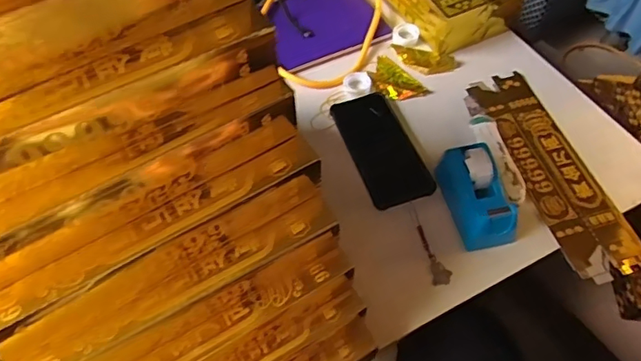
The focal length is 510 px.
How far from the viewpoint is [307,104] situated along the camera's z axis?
0.68 m

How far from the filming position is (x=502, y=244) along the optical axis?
1.787 ft

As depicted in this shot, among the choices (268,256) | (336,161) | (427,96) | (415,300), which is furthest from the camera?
(427,96)

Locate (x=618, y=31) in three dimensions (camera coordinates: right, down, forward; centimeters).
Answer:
(79.0, -39.6, 134.6)

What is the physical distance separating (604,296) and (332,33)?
56.3cm

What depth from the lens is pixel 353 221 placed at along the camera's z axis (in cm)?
57.6

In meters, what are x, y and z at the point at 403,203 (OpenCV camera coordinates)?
(0.094, 0.026, 0.577)

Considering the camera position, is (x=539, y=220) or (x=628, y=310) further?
(x=628, y=310)

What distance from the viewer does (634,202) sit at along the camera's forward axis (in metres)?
0.60

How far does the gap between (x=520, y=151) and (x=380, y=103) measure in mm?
184

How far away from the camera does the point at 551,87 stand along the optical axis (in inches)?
26.92

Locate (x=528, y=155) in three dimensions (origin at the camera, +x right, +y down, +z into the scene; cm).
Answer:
(25.4, -3.1, 61.8)

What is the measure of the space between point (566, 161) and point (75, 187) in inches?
21.38

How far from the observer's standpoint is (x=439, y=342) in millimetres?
537

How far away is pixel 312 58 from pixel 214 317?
0.44 metres

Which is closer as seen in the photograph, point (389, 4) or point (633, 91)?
point (633, 91)

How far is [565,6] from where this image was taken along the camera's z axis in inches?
68.73

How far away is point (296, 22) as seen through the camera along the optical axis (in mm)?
763

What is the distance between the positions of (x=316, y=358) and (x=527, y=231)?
11.08 inches

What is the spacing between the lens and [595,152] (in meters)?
0.64

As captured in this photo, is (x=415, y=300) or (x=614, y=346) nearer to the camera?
(x=415, y=300)

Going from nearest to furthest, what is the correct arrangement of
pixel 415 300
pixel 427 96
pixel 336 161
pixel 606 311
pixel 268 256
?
pixel 268 256, pixel 415 300, pixel 336 161, pixel 427 96, pixel 606 311

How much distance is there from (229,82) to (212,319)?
0.583ft
